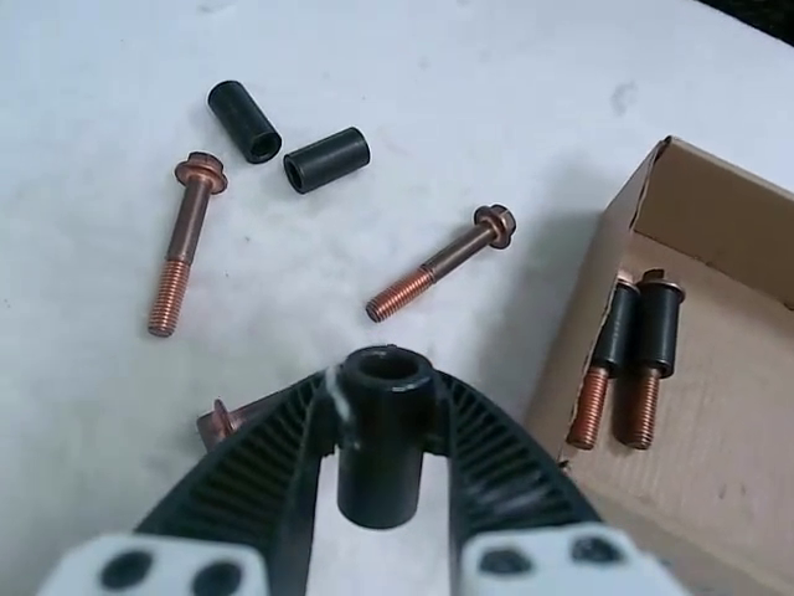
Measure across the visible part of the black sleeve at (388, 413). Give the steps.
Real span ≈ 4.2 cm
Endpoints: (381, 345), (400, 525)
Span in pixels = sqrt((400 - 381)^2 + (525 - 345)^2) = 181 px
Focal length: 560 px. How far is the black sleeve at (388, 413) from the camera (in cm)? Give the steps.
Depth = focal length * real span / span in pixels = 560 * 4.2 / 181 = 13.0 cm
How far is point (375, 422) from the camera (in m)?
0.117
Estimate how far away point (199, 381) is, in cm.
20.0
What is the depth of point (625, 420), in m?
0.217
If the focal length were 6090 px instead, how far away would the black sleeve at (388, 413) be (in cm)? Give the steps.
Depth = focal length * real span / span in pixels = 6090 * 4.2 / 181 = 141.3 cm
